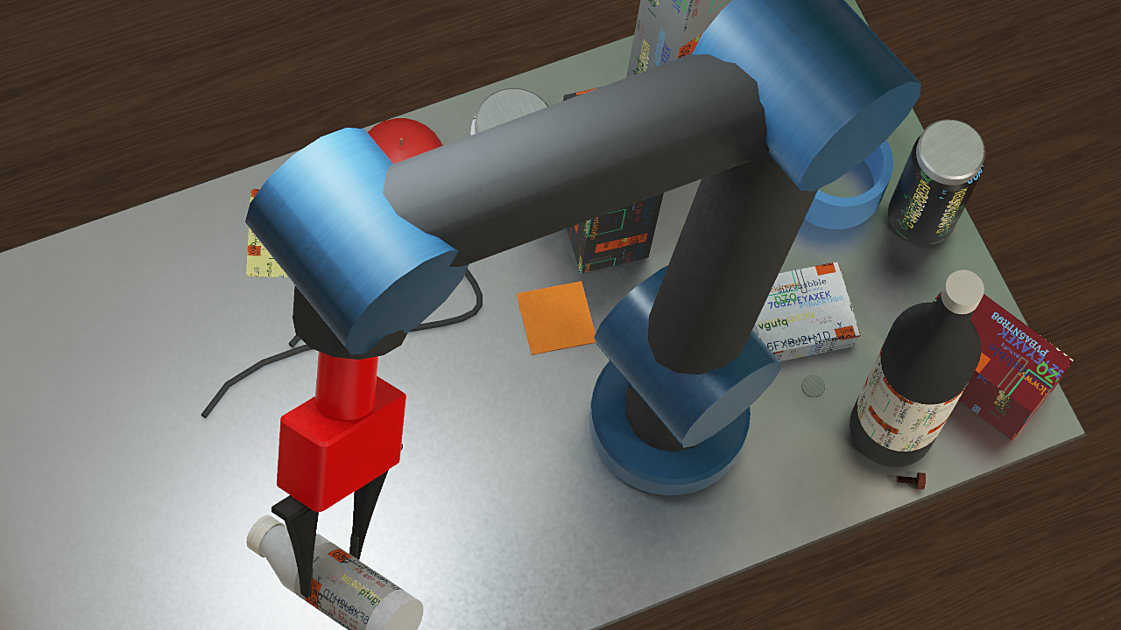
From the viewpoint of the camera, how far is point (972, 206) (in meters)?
3.017

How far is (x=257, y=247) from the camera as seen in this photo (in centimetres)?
226.8

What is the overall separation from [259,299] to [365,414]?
0.475m

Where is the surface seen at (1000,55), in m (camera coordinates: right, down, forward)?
(0.534, -0.315, 3.101)

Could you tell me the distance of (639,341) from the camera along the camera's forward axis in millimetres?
2046

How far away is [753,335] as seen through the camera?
2.062m

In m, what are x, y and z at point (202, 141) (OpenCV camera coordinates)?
(-0.418, -0.203, 2.985)

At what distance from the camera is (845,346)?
2262 millimetres

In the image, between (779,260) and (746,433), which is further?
(746,433)

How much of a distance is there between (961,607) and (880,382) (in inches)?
30.62

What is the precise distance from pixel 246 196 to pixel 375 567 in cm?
36.6

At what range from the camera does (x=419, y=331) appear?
2.248 metres

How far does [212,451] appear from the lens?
219.1 centimetres

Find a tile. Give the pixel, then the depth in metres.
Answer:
(556, 318), 2.259 metres

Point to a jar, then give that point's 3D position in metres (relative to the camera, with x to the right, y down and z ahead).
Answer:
[936,182], at (0.324, -0.114, 2.202)

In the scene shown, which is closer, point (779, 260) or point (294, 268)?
point (294, 268)

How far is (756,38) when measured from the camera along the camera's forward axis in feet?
5.460

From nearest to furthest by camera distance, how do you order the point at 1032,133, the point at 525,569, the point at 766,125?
the point at 766,125, the point at 525,569, the point at 1032,133

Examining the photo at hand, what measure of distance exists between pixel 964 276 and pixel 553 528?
43.8cm
